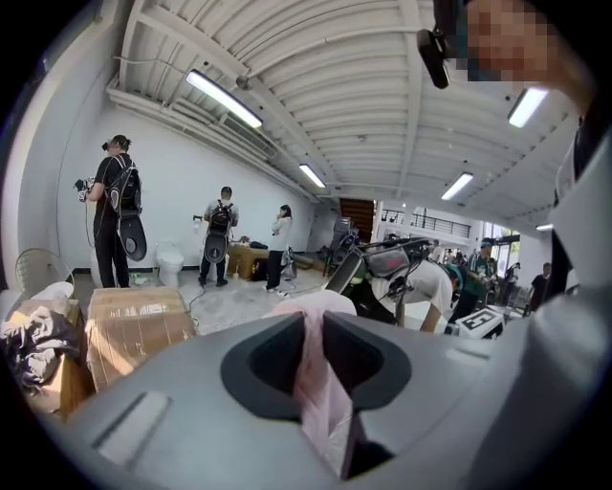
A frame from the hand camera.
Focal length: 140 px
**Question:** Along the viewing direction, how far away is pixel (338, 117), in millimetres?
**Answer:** ~1647 mm

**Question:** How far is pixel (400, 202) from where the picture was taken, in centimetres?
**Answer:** ~345.5 cm

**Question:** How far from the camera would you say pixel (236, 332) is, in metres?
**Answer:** ~0.070 m

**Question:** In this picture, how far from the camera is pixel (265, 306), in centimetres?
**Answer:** ~194.3 cm

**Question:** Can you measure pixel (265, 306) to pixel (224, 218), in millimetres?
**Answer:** ~1441 mm

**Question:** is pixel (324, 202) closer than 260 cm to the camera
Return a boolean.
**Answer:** false

